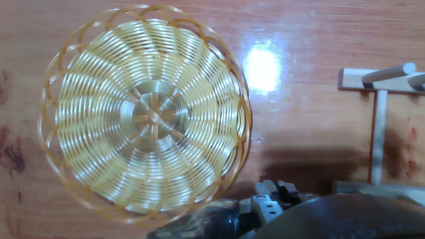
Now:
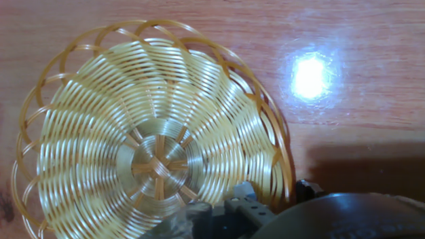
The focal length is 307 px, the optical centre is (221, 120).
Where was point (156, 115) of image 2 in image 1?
[151, 77]
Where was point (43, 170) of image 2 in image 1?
[61, 121]
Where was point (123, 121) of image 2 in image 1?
[125, 83]
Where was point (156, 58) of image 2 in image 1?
[153, 33]
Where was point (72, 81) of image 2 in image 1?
[86, 50]
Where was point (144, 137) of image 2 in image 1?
[142, 94]
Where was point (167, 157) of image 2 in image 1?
[160, 108]
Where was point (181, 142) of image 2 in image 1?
[171, 97]
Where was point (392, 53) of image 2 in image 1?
[314, 33]
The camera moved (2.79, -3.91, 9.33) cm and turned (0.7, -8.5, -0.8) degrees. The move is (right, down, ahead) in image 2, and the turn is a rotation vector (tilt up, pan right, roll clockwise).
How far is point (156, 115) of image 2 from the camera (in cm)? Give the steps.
Same point in image 1: (151, 77)
Lens distortion: small
Without the rotation = (151, 77) rotated by (-0.7, 8.5, 0.8) degrees = (198, 81)
Parallax in x = 198 - 156 = 42 px
Pixels from centre = 198 - 221 = -23 px
Depth = (focal length * move right - pixels from centre * move ahead) / parallax = (307 * 2.79 - (-23) * 9.33) / 42 = (856.53 - (-214.59)) / 42 = 1071.12 / 42 = 25.5 cm
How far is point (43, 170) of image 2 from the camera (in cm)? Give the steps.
Same point in image 1: (61, 121)
Lens distortion: small
Without the rotation = (61, 121) rotated by (-0.7, 8.5, 0.8) degrees = (115, 123)
Parallax in x = 115 - 43 = 72 px
Pixels from centre = 115 - 221 = -106 px
Depth = (focal length * move right - pixels from centre * move ahead) / parallax = (307 * 2.79 - (-106) * 9.33) / 72 = (856.53 - (-988.98)) / 72 = 1845.51 / 72 = 25.6 cm
